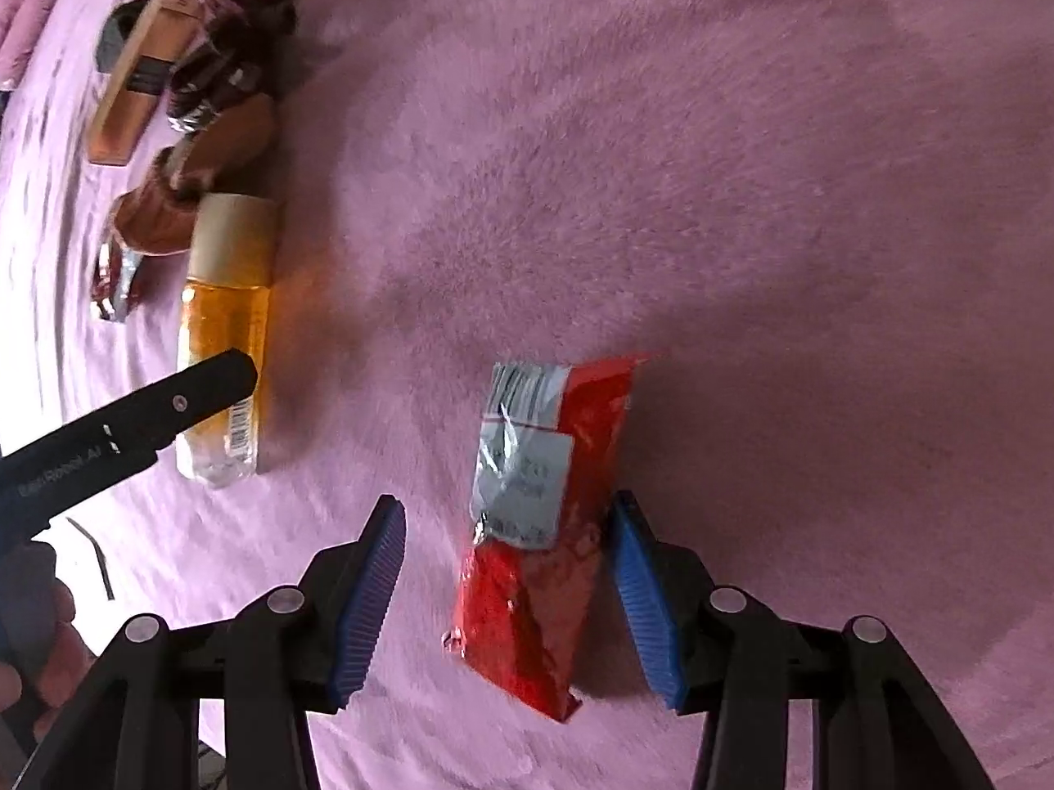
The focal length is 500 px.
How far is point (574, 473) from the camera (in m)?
0.107
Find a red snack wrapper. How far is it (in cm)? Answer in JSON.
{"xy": [545, 469], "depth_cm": 10.8}
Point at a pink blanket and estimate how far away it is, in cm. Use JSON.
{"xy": [804, 118], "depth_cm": 9.5}
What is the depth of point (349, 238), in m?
0.161
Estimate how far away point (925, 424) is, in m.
0.090
